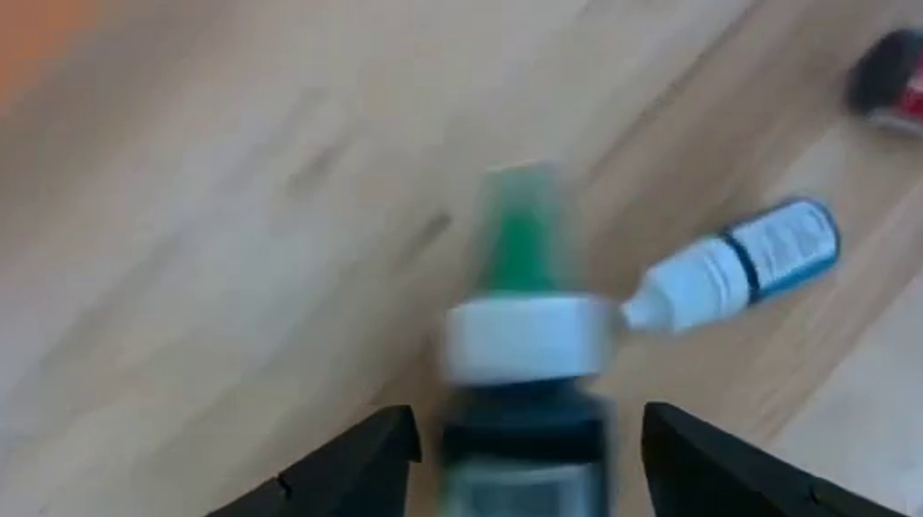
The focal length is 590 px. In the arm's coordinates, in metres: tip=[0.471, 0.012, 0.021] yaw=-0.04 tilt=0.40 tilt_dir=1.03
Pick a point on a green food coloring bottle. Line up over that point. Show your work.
Green food coloring bottle: at (523, 362)
Where the gripper would land: (530, 433)
Error right in the picture ≈ -0.004 m
Error up in the picture ≈ 0.014 m
Picture right, in the arm's axes = (cos(yaw), sin(yaw)) = (cos(-0.04), sin(-0.04)) = (0.999, -0.040)
Picture up, in the arm's axes = (-sin(yaw), cos(yaw)) = (0.040, 0.999)
Move = error right × picture right + error up × picture up = -0.004 × (0.999, -0.040) + 0.014 × (0.040, 0.999) = (-0.003, 0.014) m
Goal = tip + move = (0.471, 0.012) + (-0.003, 0.014) = (0.468, 0.026) m
Length of the move = √((-0.003)² + 0.014²) = 0.014 m
Lined up before the move (within 0.02 m)? 0.014 < 0.02, so yes
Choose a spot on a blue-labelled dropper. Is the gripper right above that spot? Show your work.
Blue-labelled dropper: at (744, 263)
Where the gripper would land: (530, 433)
Error right in the picture ≈ 0.048 m
Error up in the picture ≈ 0.034 m
Picture right, in the arm's axes = (cos(yaw), sin(yaw)) = (cos(-0.04), sin(-0.04)) = (0.999, -0.040)
Picture up, in the arm's axes = (-sin(yaw), cos(yaw)) = (0.040, 0.999)
Move = error right × picture right + error up × picture up = 0.048 × (0.999, -0.040) + 0.034 × (0.040, 0.999) = (0.049, 0.032) m
Goal = tip + move = (0.471, 0.012) + (0.049, 0.032) = (0.520, 0.044) m
Length of the move = √(0.049² + 0.032²) = 0.059 m
Lined up (within 0.02 m)? 0.059 ≥ 0.02, so no
